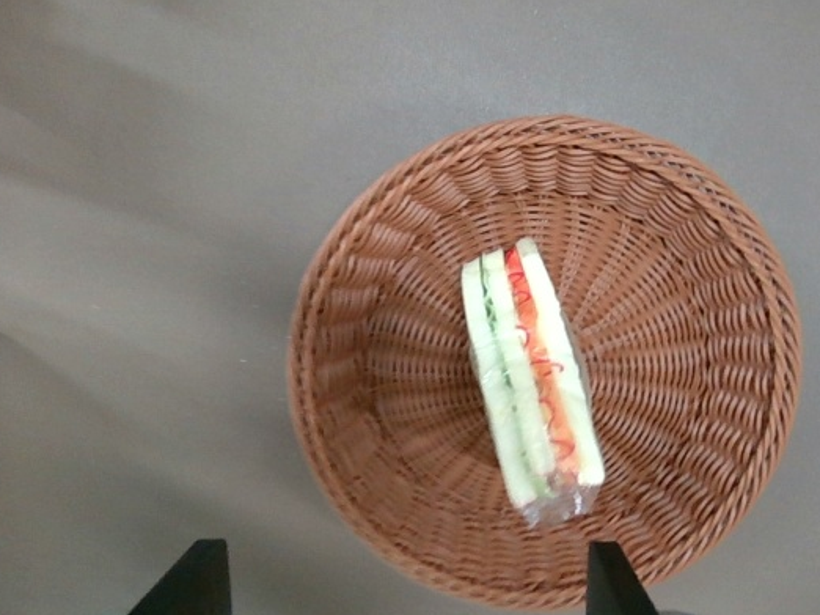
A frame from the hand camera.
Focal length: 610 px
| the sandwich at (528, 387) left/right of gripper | Right. |
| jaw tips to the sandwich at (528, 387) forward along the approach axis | 0.144 m. |
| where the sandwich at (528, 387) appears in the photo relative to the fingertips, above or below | Above. |
